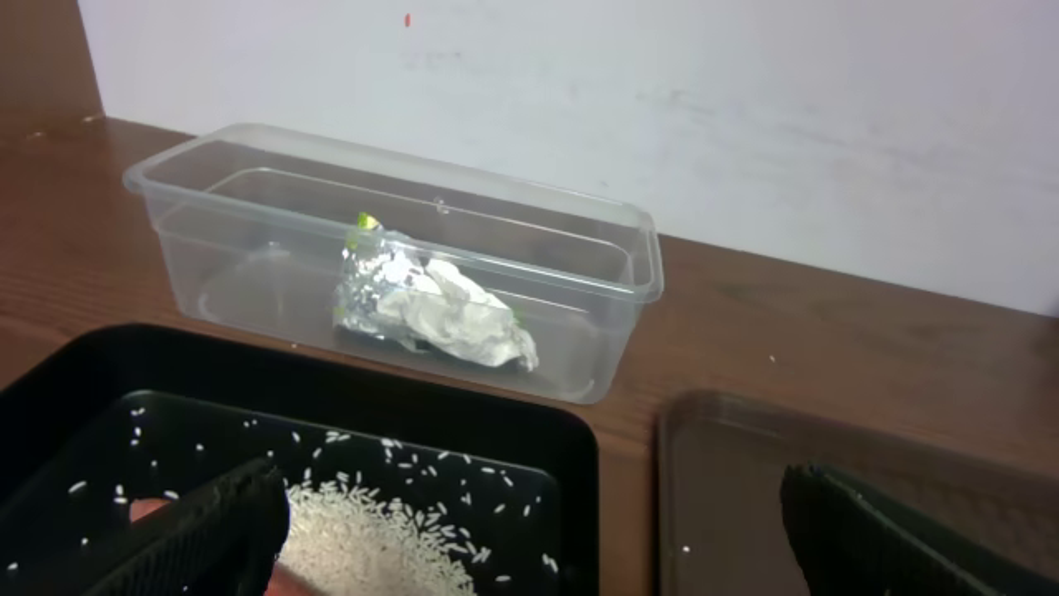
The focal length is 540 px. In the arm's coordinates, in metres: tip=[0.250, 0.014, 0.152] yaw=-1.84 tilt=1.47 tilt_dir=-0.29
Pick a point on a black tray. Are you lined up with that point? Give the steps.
Black tray: pixel (210, 383)
Where the gripper would land if lowered vertically: below the image
Gap right in the image ≈ -0.151 m
Gap up in the image ≈ 0.162 m
Image right, in the arm's axes = (cos(yaw), sin(yaw)) = (cos(-1.84), sin(-1.84)) = (-0.266, -0.964)
Image up, in the arm's axes = (-sin(yaw), cos(yaw)) = (0.964, -0.266)
Move = gap right × image right + gap up × image up = -0.151 × (-0.266, -0.964) + 0.162 × (0.964, -0.266) = (0.196, 0.102) m
New position = tip + move = (0.250, 0.014) + (0.196, 0.102) = (0.446, 0.116) m
Length of the move = √(0.196² + 0.102²) = 0.221 m
Lined up (within 0.02 m)? 0.221 ≥ 0.02, so no
